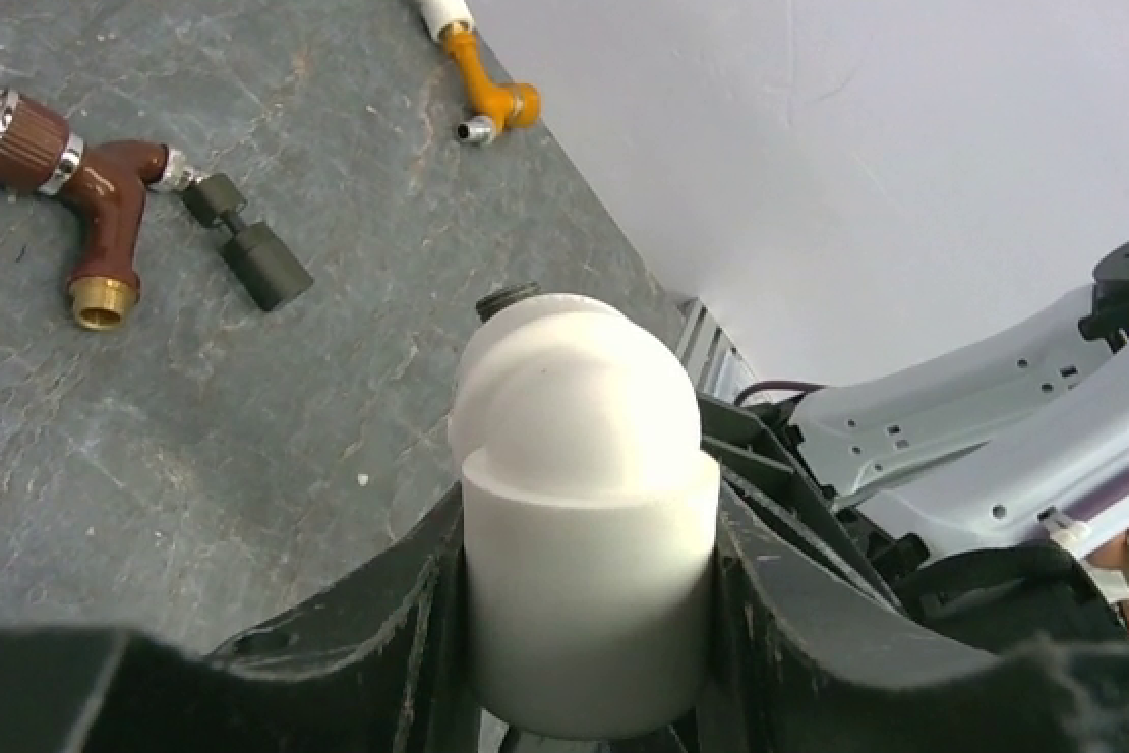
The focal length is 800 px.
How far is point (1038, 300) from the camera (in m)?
0.789
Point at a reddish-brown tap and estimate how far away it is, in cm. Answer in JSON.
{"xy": [13, 141], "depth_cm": 31.6}
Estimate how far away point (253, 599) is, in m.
0.348
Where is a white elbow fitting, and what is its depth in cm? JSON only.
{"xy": [586, 477], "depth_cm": 10.2}
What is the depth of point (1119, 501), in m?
0.317
